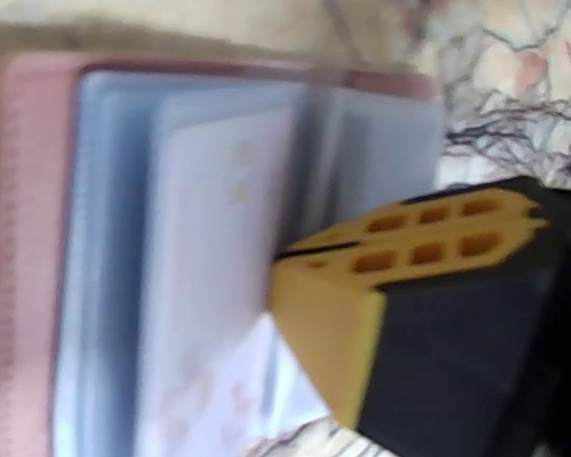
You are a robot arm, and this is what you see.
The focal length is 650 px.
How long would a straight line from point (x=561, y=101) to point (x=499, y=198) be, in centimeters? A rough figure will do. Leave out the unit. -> 32
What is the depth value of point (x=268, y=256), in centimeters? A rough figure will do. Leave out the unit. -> 15
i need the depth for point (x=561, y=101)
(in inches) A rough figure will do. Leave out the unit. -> 17
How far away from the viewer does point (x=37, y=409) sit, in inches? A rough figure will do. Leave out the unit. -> 4
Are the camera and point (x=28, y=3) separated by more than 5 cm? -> Yes
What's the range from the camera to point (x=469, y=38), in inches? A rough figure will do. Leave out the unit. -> 10
